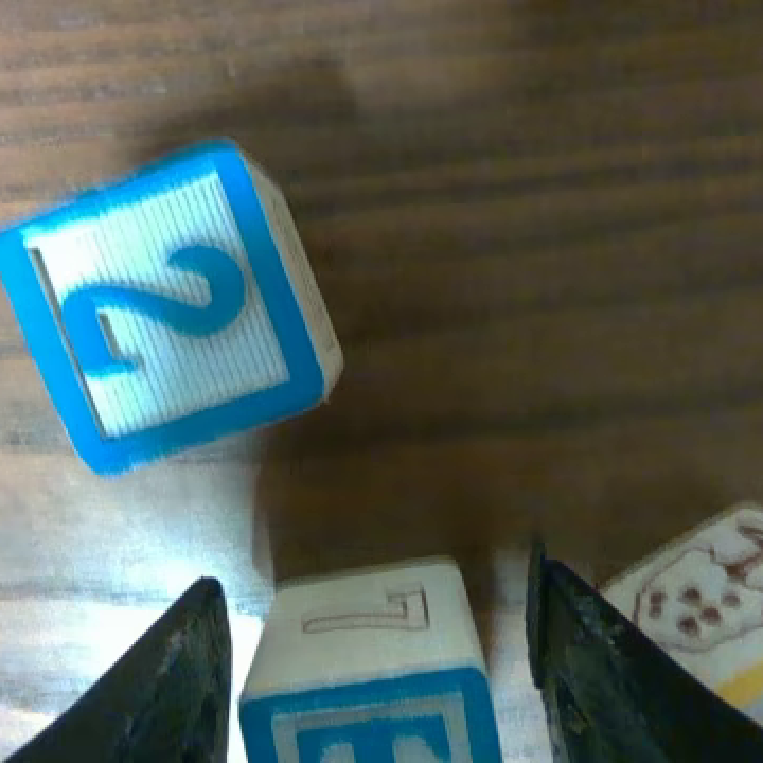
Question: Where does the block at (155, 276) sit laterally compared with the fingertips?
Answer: 22 millimetres left

